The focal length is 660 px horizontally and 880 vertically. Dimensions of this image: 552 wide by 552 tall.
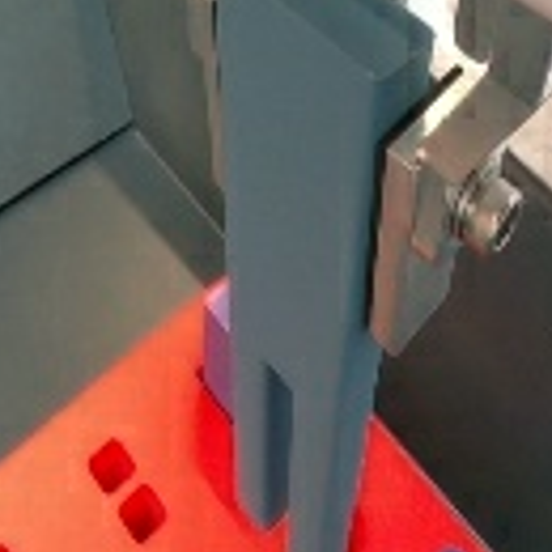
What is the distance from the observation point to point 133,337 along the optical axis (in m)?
0.421

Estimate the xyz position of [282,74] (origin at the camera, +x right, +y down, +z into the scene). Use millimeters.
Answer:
(1, -27, 123)

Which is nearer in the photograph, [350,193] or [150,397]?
[350,193]

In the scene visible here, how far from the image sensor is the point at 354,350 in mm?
147

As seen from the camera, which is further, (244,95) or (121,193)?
(121,193)

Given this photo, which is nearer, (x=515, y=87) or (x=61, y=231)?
(x=515, y=87)

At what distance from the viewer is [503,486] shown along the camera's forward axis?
1.198 feet

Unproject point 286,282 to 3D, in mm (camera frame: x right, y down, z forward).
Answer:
(2, 1, 149)

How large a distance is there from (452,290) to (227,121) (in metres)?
0.246

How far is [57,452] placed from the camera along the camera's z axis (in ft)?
1.062

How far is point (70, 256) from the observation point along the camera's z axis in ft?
1.458

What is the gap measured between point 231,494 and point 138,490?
46 millimetres

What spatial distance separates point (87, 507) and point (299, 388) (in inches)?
7.36

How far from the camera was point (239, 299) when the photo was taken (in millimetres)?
167

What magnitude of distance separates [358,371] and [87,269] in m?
0.323

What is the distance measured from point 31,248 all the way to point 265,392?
31.0 centimetres

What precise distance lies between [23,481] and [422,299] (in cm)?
24.7

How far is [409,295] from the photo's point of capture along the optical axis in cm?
12.7

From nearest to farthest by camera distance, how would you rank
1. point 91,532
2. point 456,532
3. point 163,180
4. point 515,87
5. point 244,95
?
1. point 515,87
2. point 244,95
3. point 91,532
4. point 456,532
5. point 163,180

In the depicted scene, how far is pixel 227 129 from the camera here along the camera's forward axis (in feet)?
0.469

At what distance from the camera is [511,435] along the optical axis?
35.6 centimetres

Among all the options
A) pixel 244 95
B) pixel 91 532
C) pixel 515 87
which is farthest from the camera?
pixel 91 532

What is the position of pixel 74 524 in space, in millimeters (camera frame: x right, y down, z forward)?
(-95, 88, 307)
